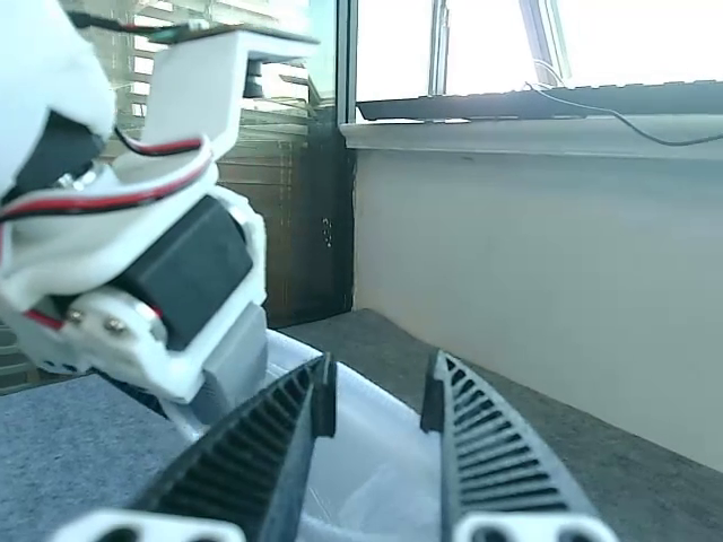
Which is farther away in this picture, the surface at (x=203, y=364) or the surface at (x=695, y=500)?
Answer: the surface at (x=695, y=500)
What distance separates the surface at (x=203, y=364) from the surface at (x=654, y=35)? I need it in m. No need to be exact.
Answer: 0.89m
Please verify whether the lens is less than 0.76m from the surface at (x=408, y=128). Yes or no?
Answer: yes
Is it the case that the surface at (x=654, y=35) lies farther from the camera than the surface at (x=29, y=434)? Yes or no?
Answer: yes
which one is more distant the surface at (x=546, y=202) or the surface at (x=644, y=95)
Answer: the surface at (x=546, y=202)
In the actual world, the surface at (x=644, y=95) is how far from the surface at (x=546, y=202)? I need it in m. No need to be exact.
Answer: 0.13m
